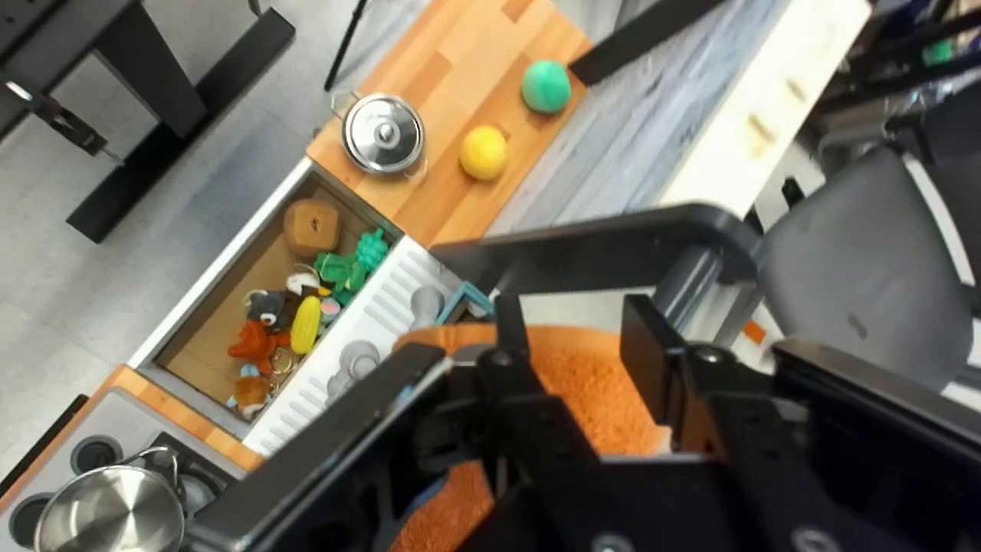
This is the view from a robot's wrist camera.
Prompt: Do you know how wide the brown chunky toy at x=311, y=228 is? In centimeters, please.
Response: roughly 7.3 cm

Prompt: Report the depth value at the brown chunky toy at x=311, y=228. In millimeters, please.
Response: roughly 722 mm

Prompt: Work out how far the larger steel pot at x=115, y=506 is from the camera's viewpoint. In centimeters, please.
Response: roughly 57.2 cm

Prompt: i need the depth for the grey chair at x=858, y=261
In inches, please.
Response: roughly 44.0 in

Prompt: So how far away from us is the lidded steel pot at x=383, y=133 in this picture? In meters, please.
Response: roughly 0.688 m

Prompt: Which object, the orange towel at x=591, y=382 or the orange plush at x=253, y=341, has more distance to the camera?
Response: the orange plush

